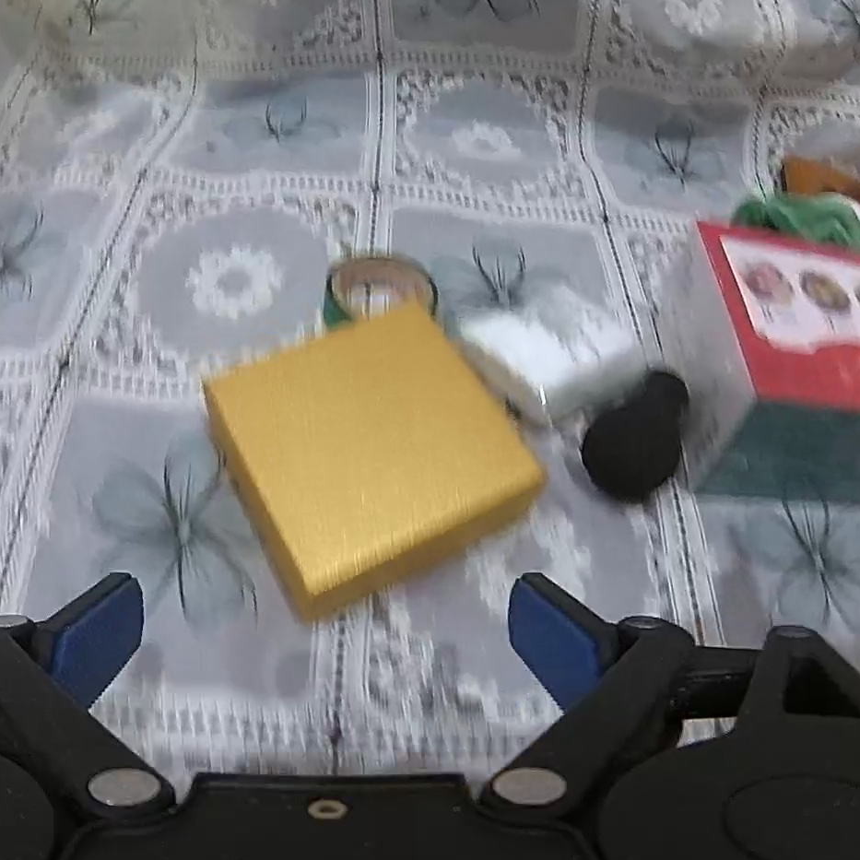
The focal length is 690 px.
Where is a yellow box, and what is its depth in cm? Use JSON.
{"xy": [371, 457], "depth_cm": 20.8}
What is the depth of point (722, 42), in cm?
30.0
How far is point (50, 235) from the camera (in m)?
0.31
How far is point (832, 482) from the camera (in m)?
0.21
